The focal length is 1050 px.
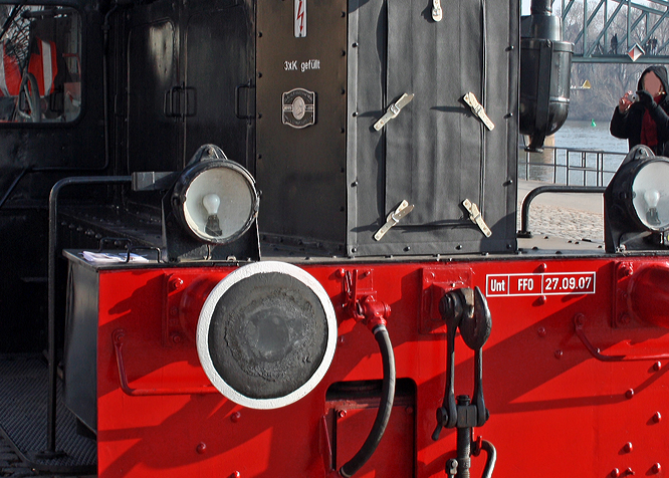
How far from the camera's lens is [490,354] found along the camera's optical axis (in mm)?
4032

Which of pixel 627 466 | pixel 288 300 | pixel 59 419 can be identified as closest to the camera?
pixel 288 300

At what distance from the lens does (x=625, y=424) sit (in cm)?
427

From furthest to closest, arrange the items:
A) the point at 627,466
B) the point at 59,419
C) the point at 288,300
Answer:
the point at 59,419, the point at 627,466, the point at 288,300

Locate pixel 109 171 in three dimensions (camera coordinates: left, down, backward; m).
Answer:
(1.38, -0.42, -6.39)

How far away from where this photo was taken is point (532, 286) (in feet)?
13.3

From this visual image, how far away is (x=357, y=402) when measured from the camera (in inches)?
155

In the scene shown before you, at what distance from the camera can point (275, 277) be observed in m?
3.52

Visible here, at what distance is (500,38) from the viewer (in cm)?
436

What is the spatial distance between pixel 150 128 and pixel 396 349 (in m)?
2.51

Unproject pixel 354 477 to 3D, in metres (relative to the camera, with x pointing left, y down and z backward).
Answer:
(-0.07, 0.88, -3.94)

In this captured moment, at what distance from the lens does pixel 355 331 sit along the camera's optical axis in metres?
3.86

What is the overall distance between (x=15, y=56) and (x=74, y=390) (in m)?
2.89

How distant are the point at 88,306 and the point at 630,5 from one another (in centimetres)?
7174

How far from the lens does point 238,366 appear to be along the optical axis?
11.5ft

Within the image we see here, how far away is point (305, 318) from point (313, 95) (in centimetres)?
109

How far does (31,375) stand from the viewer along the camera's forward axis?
626cm

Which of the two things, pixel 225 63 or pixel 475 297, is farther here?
pixel 225 63

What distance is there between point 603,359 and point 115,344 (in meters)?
1.86

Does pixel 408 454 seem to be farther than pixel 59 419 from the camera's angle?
No

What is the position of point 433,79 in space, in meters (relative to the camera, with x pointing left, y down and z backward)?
(-0.40, -0.65, -4.28)

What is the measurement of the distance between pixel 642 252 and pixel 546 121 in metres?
0.69

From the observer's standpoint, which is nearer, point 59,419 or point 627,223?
point 627,223
